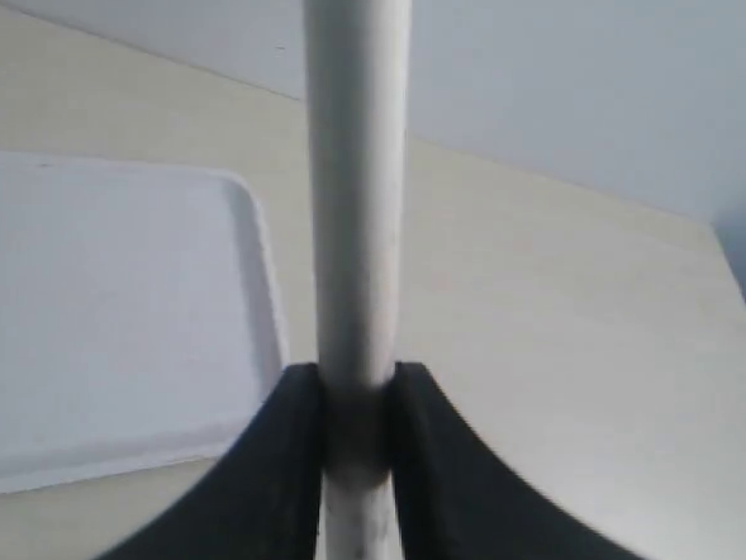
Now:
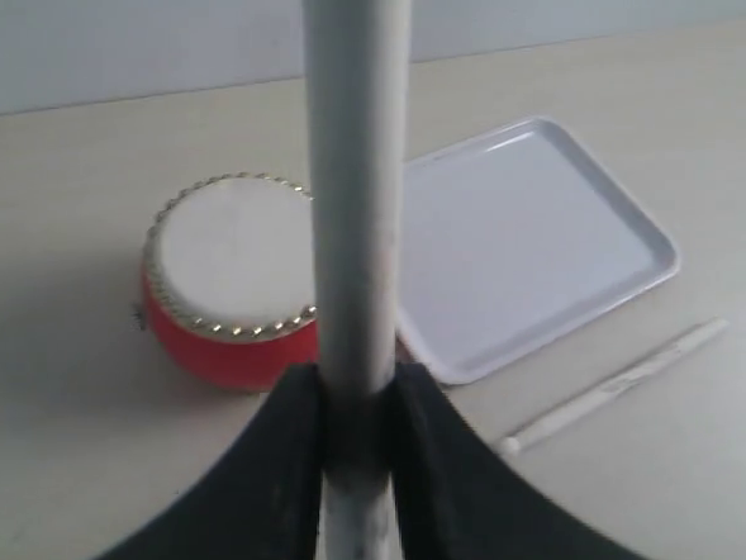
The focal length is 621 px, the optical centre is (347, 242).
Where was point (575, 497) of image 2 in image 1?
out of view
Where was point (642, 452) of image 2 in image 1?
out of view
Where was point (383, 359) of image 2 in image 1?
moved
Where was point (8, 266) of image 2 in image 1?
out of view
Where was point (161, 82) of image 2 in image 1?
out of view
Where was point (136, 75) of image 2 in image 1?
out of view
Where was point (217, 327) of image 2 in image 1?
out of view
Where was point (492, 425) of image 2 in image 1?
out of view
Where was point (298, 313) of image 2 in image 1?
out of view
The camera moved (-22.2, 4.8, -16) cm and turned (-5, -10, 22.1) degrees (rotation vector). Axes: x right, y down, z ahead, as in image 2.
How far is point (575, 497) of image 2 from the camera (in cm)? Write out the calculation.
In image 1: out of view, so can't triangulate
Depth: about 42.2 cm
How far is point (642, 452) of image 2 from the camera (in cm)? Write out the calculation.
In image 1: out of view, so can't triangulate
Depth: about 44.3 cm
